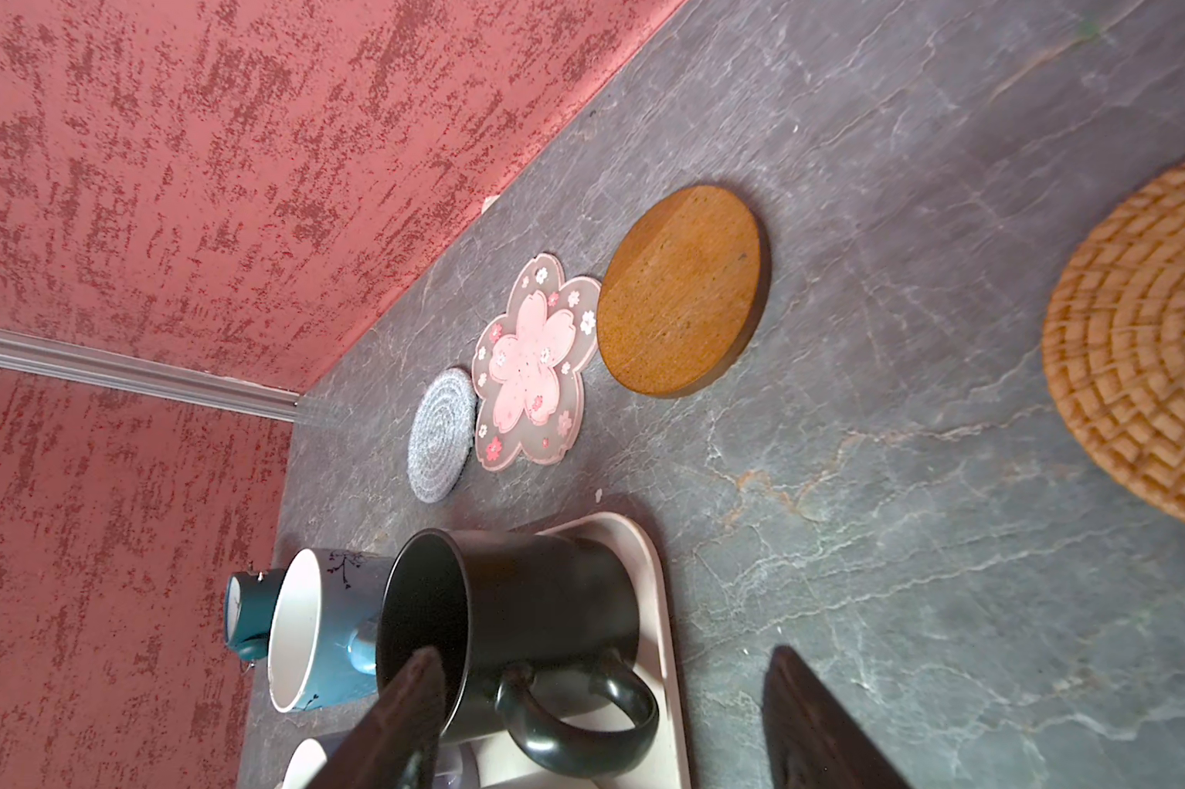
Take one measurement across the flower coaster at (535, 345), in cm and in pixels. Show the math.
Actual size ≈ 14.3 cm
Opposite edges: (510, 463), (554, 257)
Size in pixels = √((554 - 510)² + (463 - 257)²) = 211 px
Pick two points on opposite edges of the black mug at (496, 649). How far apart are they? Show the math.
Actual size ≈ 12.0 cm
Opposite edges: (376, 637), (632, 663)
Size in pixels = √((632 - 376)² + (663 - 637)²) = 257 px
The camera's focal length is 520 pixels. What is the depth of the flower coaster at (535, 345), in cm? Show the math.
Depth = focal length × actual size / size in pixels = 520 × 14.3 / 211 = 35.2 cm
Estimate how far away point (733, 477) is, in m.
0.24
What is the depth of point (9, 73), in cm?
37.0
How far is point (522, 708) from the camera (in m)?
0.19
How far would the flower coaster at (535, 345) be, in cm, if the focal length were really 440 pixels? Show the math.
Depth = focal length × actual size / size in pixels = 440 × 14.3 / 211 = 29.8 cm
